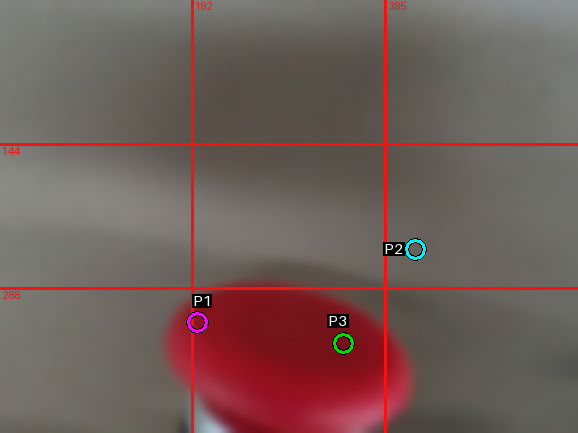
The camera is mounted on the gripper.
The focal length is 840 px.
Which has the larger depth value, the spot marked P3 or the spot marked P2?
the spot marked P2
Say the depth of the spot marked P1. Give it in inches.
5.1 inches
